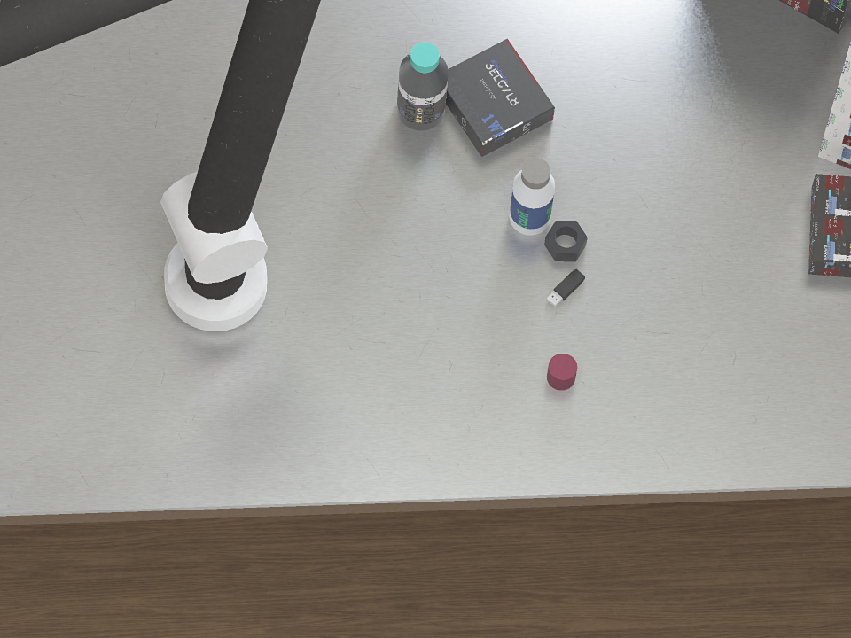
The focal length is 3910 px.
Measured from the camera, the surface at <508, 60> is 4.2 m away.
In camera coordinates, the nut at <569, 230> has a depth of 4.1 m.
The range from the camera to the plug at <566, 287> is 4.1 m.
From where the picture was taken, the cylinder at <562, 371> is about 4.0 m away.
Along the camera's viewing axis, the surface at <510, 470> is 4.0 m out.
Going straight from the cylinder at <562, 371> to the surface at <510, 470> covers 0.1 m.
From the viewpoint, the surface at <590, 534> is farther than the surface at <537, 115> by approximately 0.8 m.
